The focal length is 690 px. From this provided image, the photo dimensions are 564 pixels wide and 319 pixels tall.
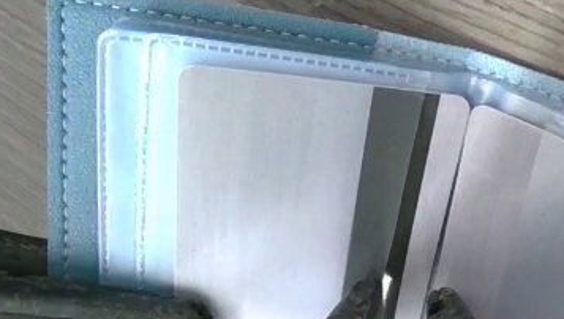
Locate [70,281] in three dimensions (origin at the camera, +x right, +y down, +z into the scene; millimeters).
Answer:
(-41, 25, 144)

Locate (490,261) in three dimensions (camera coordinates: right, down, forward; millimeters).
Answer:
(42, 21, 133)

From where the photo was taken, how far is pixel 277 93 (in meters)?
0.130

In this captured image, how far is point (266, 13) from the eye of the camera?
0.135 meters

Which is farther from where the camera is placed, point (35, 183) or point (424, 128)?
point (35, 183)

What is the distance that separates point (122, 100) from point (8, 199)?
17.0 centimetres

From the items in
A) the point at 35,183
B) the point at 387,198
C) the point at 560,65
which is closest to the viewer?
the point at 560,65

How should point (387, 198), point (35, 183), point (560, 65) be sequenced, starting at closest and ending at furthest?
point (560, 65), point (387, 198), point (35, 183)

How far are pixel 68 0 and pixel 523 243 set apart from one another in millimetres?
93

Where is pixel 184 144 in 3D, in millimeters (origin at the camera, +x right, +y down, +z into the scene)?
(-17, -2, 132)

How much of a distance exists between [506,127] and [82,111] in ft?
0.254

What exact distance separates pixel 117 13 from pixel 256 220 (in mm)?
45

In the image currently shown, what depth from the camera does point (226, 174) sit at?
0.135m

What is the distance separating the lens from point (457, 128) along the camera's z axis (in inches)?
5.23

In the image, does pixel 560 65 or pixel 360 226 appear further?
pixel 360 226

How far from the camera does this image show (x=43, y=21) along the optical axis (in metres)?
0.230

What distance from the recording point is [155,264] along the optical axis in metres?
0.142

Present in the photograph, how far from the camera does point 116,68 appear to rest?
0.420 feet

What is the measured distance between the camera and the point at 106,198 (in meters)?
0.137

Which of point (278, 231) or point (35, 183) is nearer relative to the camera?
point (278, 231)

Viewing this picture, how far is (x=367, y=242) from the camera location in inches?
5.71

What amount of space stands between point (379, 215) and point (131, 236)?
0.161 feet

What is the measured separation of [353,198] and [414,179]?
0.013 metres
